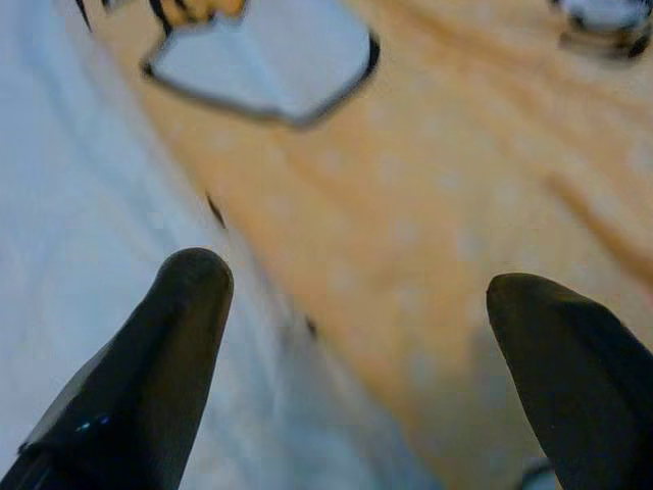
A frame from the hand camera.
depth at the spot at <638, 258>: 6.7 in
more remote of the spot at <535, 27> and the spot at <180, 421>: the spot at <535, 27>
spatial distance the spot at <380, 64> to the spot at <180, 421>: 8.1 in
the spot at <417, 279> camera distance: 6.7 in
